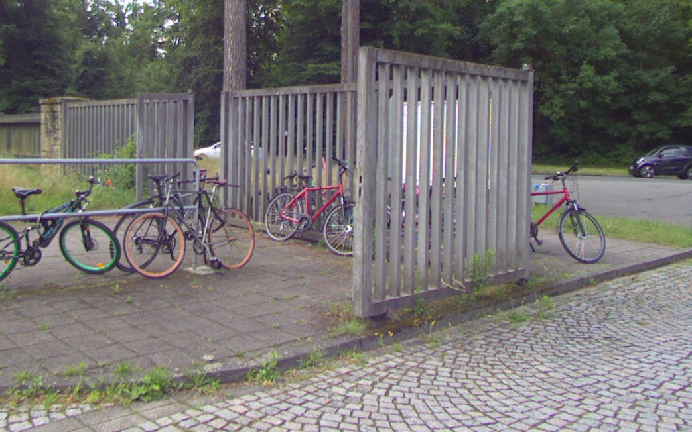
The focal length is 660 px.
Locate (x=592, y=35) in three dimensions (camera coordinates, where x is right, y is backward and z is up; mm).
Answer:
(14455, -41959, 10502)

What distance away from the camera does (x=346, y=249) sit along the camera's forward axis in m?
8.97

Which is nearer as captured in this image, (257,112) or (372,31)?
(257,112)

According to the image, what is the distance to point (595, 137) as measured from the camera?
49036mm

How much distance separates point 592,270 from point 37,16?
154 ft

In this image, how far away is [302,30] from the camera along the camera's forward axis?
38569 mm

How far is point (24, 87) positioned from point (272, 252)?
4127cm

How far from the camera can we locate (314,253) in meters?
8.55

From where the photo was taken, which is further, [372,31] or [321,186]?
[372,31]

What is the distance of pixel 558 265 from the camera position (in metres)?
8.77

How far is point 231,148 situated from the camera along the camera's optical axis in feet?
34.5

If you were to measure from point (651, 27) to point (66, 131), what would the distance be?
136 ft

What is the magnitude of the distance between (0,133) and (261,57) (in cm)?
2294

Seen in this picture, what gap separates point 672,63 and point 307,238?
48.6 m

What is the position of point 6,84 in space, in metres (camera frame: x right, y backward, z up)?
(-24.26, -43.31, 8.96)

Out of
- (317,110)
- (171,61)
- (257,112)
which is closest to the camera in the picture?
(317,110)

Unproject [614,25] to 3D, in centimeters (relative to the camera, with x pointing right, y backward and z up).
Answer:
(1545, -4143, 1093)

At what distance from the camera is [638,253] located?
10.3 metres

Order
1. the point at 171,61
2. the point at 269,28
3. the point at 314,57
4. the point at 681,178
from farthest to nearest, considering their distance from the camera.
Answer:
the point at 171,61 → the point at 269,28 → the point at 314,57 → the point at 681,178

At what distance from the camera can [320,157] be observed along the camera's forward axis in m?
9.30

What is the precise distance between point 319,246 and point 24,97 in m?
41.2

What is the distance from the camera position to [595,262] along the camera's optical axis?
9236 mm
